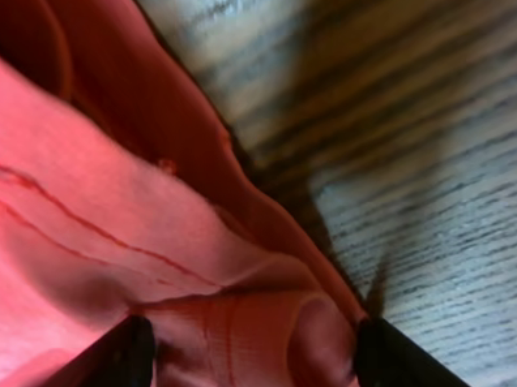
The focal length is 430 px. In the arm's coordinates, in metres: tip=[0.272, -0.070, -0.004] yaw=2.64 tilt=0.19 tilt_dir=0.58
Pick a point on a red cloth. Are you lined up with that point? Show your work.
Red cloth: pixel (24, 232)
Going straight down, the gripper lands at: (252, 339)
Gap right in the image ≈ -0.041 m
Gap up in the image ≈ 0.032 m
Image right, in the arm's axes = (cos(yaw), sin(yaw)) = (cos(2.64), sin(2.64)) = (-0.877, 0.481)
Image up, in the arm's axes = (-sin(yaw), cos(yaw)) = (-0.481, -0.877)
Move = gap right · image right + gap up · image up = -0.041 · (-0.877, 0.481) + 0.032 · (-0.481, -0.877) = (0.021, -0.048) m
Target = tip + move = (0.272, -0.070) + (0.021, -0.048) = (0.293, -0.118) m
Length of the move = √(0.021² + (-0.048)²) = 0.052 m
Lined up (within 0.02 m)? 0.052 ≥ 0.02, so no
